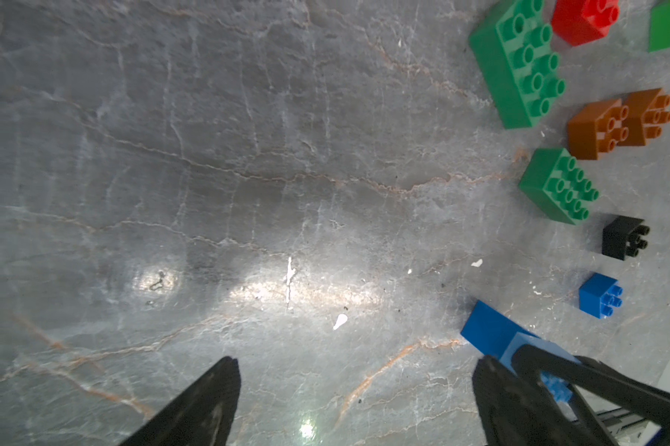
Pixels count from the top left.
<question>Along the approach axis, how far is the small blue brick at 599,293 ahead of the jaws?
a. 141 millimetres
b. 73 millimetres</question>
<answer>a</answer>
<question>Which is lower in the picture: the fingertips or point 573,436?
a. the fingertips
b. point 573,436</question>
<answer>b</answer>
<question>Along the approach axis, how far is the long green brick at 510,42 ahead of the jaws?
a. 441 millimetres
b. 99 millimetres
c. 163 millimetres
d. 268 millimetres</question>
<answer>b</answer>
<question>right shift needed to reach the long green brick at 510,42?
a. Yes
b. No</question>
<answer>a</answer>
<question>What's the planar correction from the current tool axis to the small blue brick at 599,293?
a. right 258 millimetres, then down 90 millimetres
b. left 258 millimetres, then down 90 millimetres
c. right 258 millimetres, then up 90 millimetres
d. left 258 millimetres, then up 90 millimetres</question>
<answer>a</answer>
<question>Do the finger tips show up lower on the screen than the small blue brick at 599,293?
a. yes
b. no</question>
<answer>a</answer>
